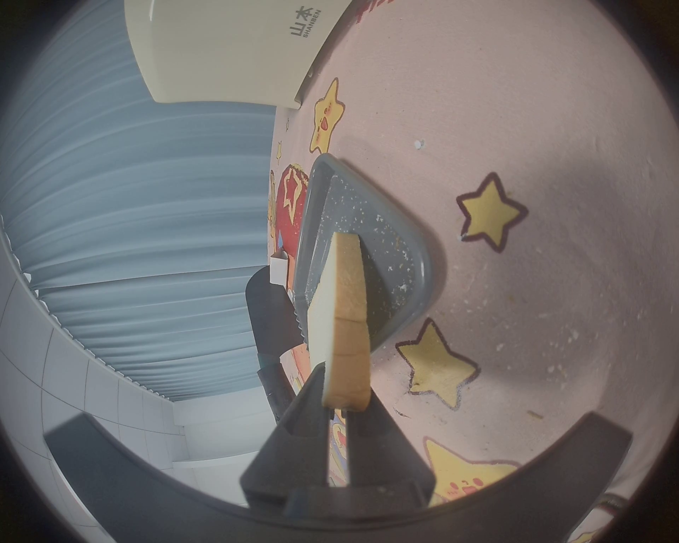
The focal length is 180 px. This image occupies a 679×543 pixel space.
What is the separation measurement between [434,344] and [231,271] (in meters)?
1.224

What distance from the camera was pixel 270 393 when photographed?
6.49 inches

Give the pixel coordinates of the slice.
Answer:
[340,311]

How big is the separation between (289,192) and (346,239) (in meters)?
0.179

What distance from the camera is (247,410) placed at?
2671 mm

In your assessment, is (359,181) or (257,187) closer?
(359,181)

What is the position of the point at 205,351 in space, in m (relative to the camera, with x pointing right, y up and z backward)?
(-1.390, -0.836, -1.559)

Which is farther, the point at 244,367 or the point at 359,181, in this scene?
the point at 244,367

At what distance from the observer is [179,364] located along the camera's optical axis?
1.526 m

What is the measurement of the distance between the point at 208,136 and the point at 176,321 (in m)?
1.348

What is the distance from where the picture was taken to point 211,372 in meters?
1.939

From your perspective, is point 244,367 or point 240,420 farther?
point 240,420

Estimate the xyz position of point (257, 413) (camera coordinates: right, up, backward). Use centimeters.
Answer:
(-151.3, -265.6, -271.5)

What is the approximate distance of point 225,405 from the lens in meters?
2.585

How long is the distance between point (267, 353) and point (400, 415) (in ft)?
0.541

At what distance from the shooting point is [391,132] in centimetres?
6.8

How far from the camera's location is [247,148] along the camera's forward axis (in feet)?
2.177

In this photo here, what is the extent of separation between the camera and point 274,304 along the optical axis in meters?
0.257
